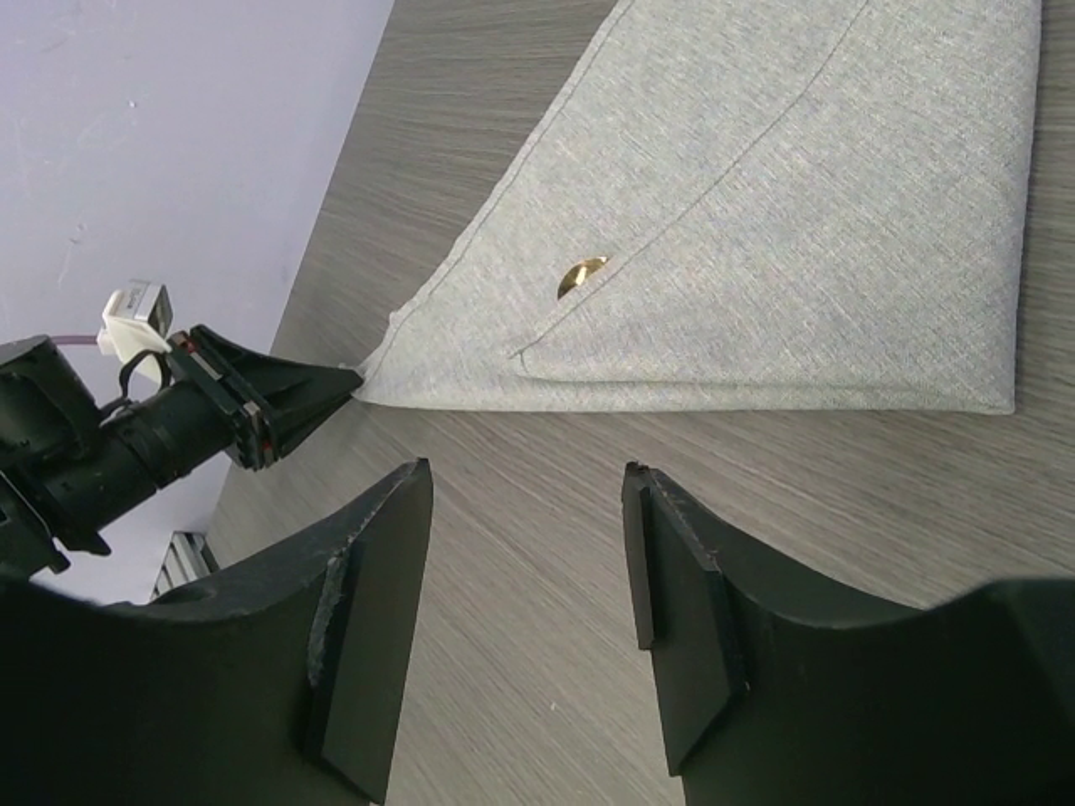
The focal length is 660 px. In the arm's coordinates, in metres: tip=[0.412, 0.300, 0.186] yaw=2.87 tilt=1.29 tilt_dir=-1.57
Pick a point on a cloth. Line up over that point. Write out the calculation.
Cloth: pixel (793, 175)
Where the gripper would land: (809, 540)
Offset right in the picture: about 0.017 m, ignoring height (the point only appears left of the landing spot because of the viewpoint)
Offset up in the picture: about 0.159 m
Picture right, in the arm's axes = (cos(yaw), sin(yaw)) = (cos(2.87), sin(2.87)) = (-0.963, 0.268)
Picture up, in the arm's axes = (-sin(yaw), cos(yaw)) = (-0.268, -0.963)
Move = offset right * picture right + offset up * picture up = 0.017 * (-0.963, 0.268) + 0.159 * (-0.268, -0.963) = (-0.059, -0.149) m
Goal = tip + move = (0.412, 0.300) + (-0.059, -0.149) = (0.353, 0.151) m
Distance to move = sqrt((-0.059)^2 + (-0.149)^2) = 0.160 m
Lined up to begin with (within 0.02 m)? 0.160 >= 0.02, so no
